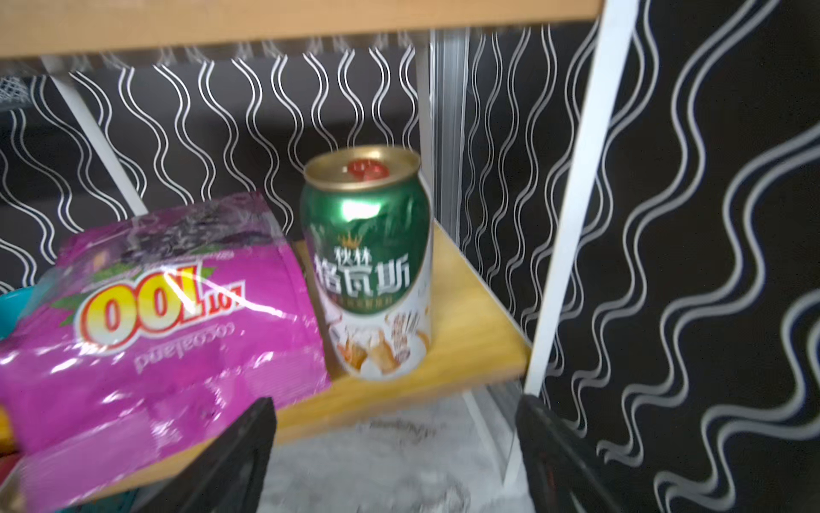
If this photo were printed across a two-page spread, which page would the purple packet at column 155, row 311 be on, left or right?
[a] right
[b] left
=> b
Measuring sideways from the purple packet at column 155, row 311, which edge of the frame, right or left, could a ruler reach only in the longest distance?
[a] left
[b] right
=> b
